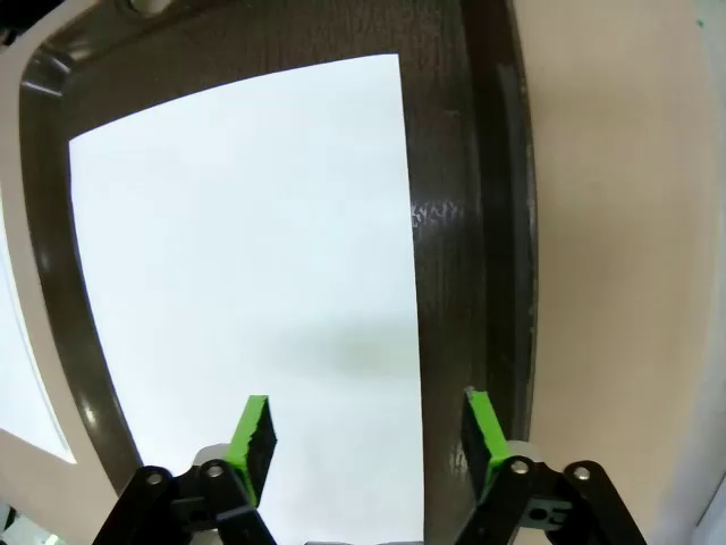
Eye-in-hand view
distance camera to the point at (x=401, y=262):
17.3 cm
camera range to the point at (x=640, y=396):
17.2 cm
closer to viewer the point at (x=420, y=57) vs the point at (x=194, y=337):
the point at (x=420, y=57)
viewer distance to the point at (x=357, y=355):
18.9 cm
